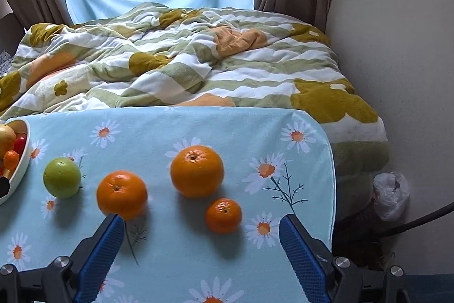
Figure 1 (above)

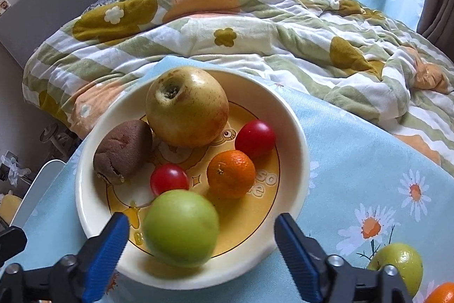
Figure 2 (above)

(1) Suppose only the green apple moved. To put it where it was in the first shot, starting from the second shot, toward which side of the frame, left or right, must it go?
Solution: left
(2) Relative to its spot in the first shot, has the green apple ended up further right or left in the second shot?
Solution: right
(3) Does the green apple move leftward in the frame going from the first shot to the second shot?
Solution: no
